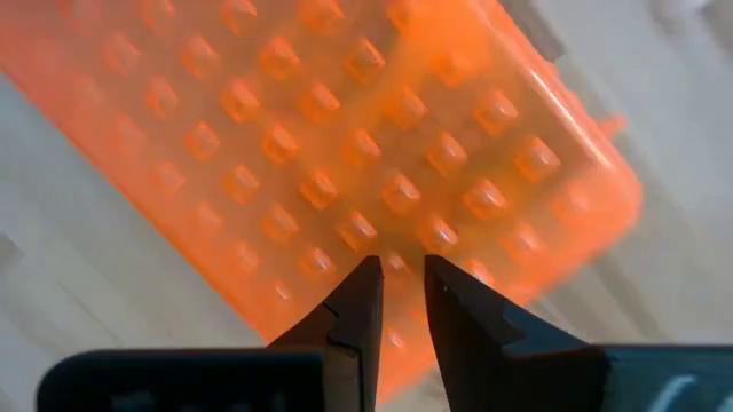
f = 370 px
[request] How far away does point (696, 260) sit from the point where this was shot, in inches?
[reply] 6.6 inches.
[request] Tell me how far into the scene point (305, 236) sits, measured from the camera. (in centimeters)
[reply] 13.2 centimeters.
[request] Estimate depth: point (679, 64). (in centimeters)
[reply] 14.9 centimeters.
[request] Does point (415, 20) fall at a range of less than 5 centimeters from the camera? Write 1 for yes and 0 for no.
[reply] 0
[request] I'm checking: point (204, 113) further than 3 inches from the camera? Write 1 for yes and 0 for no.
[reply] 1
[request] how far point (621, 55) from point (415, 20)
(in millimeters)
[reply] 96 millimeters.
